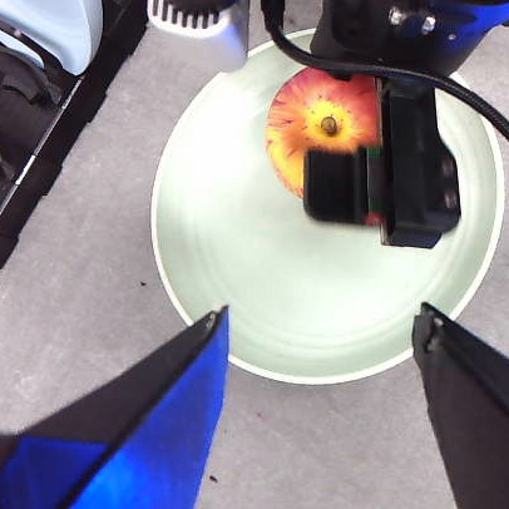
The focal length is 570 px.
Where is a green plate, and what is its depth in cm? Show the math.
Location: (322, 299)
Endpoints: (155, 177), (484, 273)
Size in pixels = √((484 - 155)² + (273 - 177)²) = 343 px
True size ≈ 19.5 cm
Distance from the camera = focal length · true size / size in pixels = 570 · 19.5 / 343 = 32.4 cm
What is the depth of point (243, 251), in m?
0.343
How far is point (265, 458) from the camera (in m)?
0.315
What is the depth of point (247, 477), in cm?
31.5
